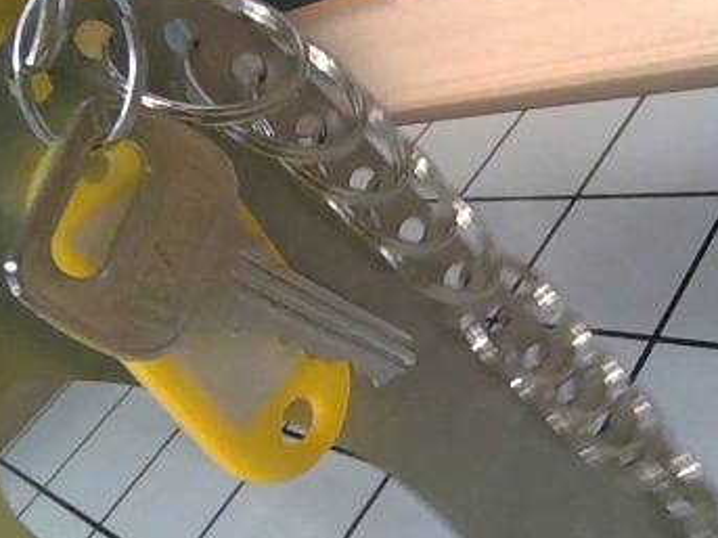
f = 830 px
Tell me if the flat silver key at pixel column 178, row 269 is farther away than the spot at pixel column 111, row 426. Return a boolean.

false

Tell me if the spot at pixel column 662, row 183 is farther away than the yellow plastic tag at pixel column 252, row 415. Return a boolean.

true

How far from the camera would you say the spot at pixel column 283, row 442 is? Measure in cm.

The depth is 10.3 cm.

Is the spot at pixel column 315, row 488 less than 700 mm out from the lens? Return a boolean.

true

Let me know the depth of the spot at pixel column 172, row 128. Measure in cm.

I'd estimate 9.1 cm.

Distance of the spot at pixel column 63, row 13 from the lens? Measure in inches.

It's about 3.5 in away.

